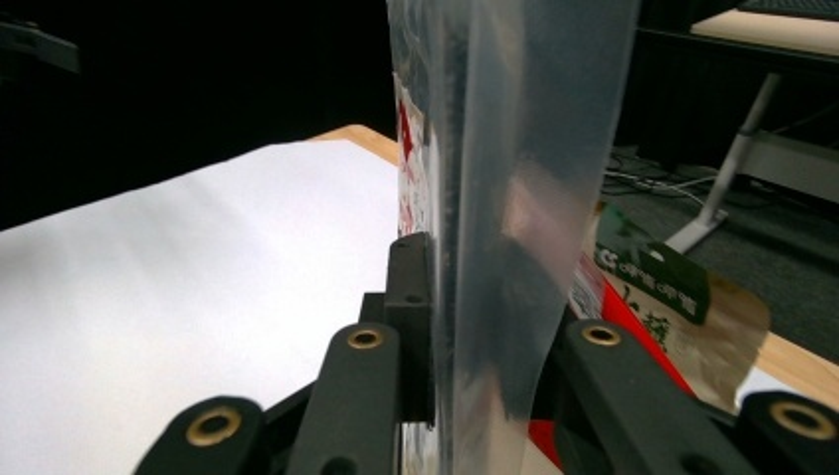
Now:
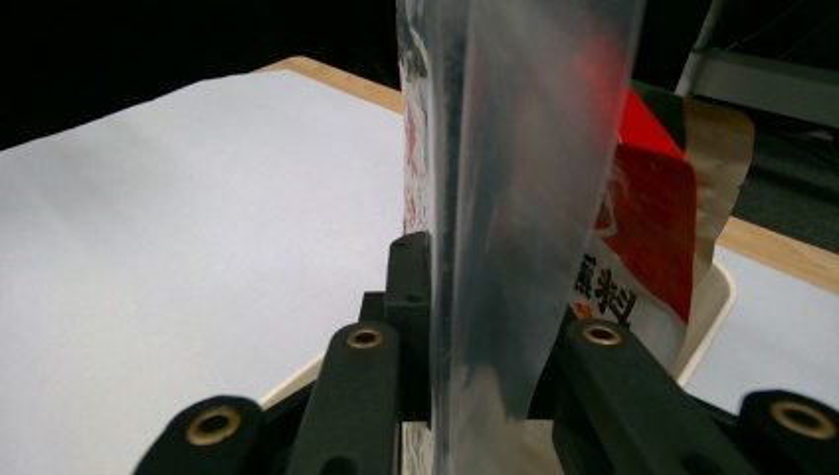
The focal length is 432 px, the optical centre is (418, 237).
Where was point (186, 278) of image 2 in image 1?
[245, 342]
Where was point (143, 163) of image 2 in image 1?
[214, 222]
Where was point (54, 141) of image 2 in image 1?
[141, 194]
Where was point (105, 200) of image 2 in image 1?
[180, 256]
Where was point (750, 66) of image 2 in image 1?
[801, 152]
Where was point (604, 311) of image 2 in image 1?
hidden
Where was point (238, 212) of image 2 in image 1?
[294, 281]
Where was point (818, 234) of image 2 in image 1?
out of view
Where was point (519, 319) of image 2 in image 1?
on the gripper
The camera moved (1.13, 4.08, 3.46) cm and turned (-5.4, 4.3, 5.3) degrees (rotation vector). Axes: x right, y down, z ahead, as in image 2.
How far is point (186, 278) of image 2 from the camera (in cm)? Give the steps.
Match in image 1: (245, 342)
Lens distortion: small
Corrected for the turn = (245, 342) rotated by (5.4, -4.3, -5.3) degrees = (219, 320)
Disparity in y = 320 − 278 = 42 px
Pixels from centre = 320 − 237 = 83 px
Depth = (focal length × move down − pixels from centre × move ahead) ÷ disparity = (432 × 4.08 − 83 × 3.46) ÷ 42 = (1762.56 − 287.18) ÷ 42 = 1475.38 ÷ 42 = 35.1 cm
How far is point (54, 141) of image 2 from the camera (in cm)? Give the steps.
Match in image 1: (141, 194)
Lens distortion: small
Corrected for the turn = (141, 194) rotated by (5.4, -4.3, -5.3) degrees = (84, 178)
Disparity in y = 178 − 141 = 37 px
Pixels from centre = 178 − 237 = -59 px
Depth = (focal length × move down − pixels from centre × move ahead) ÷ disparity = (432 × 4.08 − (-59) × 3.46) ÷ 37 = (1762.56 − (-204.14)) ÷ 37 = 1966.7 ÷ 37 = 53.2 cm
